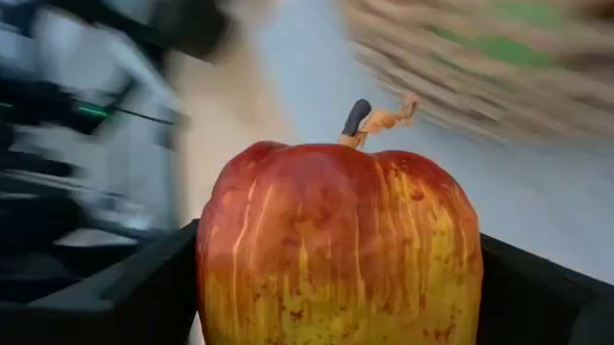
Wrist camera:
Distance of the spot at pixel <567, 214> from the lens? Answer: approximately 20.1 centimetres
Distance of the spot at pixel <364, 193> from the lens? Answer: approximately 7.2 centimetres
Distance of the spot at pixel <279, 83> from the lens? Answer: approximately 39.3 centimetres
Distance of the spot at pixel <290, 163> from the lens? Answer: approximately 7.7 centimetres
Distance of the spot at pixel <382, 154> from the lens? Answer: approximately 8.6 centimetres
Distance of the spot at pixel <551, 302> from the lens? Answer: approximately 6.7 centimetres
